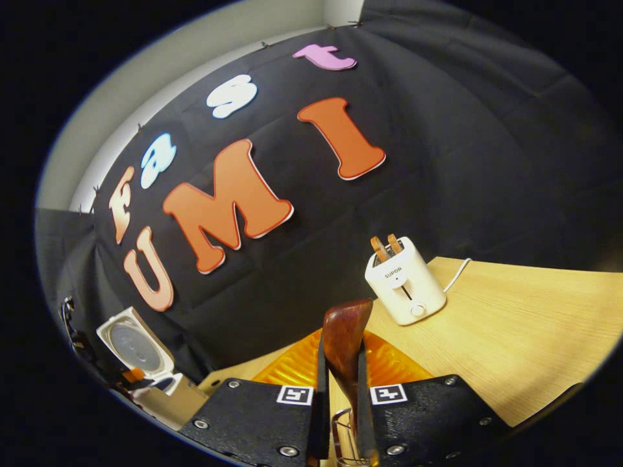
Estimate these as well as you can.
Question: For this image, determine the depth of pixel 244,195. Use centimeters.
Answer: 54.1 cm.

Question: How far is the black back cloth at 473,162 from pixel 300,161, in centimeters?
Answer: 48.9 cm.

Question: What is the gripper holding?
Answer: It appears to be holding a dark reddish-brown, wooden-looking object.

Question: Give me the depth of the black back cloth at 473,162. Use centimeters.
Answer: 41.5 cm.

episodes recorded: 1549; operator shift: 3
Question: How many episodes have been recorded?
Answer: 1549 episodes have been recorded.

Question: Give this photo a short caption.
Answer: Robot gripper facing a tabletop toaster

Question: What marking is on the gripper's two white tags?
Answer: Black-and-white square marker patterns

